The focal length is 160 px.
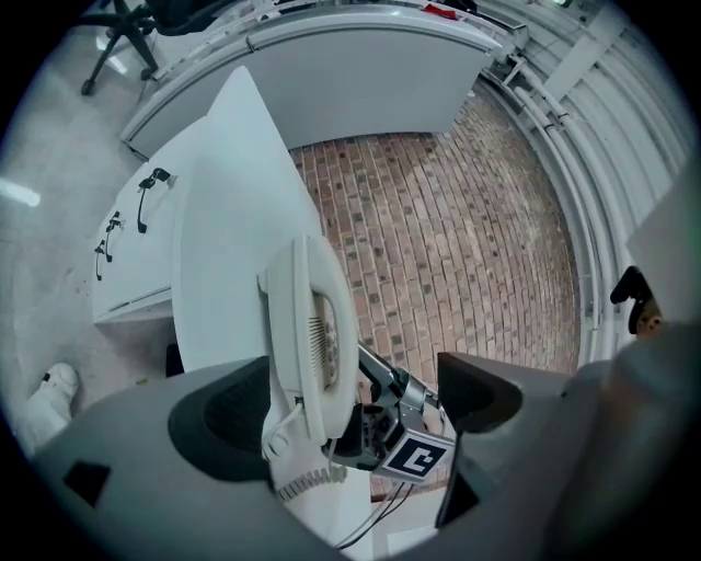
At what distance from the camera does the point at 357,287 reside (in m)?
0.667

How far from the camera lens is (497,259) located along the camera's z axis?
65.5 centimetres

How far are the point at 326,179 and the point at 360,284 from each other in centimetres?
51.5

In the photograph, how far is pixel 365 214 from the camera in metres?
0.688

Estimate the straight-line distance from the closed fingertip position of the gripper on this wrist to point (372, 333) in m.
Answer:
0.575

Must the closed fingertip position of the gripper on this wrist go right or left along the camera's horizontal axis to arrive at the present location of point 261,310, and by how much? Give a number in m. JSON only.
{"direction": "left", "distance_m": 0.109}

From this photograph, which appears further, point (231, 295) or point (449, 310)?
point (449, 310)

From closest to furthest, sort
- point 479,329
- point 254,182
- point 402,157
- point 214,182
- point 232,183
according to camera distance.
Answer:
point 214,182 < point 232,183 < point 254,182 < point 479,329 < point 402,157

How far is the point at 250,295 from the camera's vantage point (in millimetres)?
153

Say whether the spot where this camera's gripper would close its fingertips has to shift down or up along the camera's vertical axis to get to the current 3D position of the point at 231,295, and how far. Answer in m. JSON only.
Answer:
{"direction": "up", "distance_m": 0.038}

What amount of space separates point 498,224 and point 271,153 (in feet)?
3.278

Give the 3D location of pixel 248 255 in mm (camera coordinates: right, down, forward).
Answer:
(-112, -23, 160)

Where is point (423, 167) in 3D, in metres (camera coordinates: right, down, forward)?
(0.353, -0.552, 0.699)

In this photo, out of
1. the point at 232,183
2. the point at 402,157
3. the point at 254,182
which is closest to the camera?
the point at 232,183

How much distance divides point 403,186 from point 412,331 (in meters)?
0.648

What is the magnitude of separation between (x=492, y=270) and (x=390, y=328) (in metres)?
0.567

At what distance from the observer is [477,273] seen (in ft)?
2.146

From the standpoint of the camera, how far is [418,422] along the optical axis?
13.1 cm

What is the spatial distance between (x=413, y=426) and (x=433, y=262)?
647 millimetres

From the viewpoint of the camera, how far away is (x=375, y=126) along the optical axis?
604 millimetres

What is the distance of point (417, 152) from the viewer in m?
0.706

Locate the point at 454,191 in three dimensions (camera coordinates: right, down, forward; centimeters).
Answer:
(49.9, -42.5, 68.6)

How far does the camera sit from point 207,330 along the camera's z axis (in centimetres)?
9.1

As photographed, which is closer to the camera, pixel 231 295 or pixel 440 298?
pixel 231 295

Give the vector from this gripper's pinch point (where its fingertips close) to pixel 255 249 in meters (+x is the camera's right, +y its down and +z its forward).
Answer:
(-0.122, -0.087, 0.067)

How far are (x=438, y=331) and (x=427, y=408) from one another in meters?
0.575

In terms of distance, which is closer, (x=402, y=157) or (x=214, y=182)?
(x=214, y=182)
